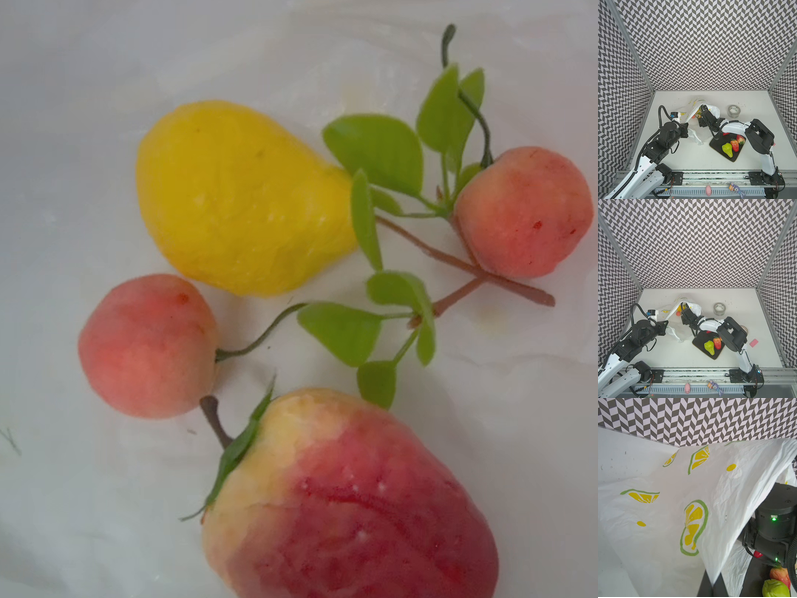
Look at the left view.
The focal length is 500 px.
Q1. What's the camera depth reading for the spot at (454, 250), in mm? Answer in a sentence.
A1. That's 184 millimeters.

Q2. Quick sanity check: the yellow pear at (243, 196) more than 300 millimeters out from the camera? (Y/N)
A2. N

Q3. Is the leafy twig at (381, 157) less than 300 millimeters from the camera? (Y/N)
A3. Y

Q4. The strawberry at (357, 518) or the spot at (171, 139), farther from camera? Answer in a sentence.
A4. My answer is the spot at (171, 139).

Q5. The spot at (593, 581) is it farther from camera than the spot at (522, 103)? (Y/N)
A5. N

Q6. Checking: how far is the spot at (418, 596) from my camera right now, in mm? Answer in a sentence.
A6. It's 117 millimeters away.

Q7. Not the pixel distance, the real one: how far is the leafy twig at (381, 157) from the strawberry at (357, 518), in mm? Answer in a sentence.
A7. That's roughly 113 millimeters.

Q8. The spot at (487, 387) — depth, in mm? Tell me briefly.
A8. Close to 157 millimeters.

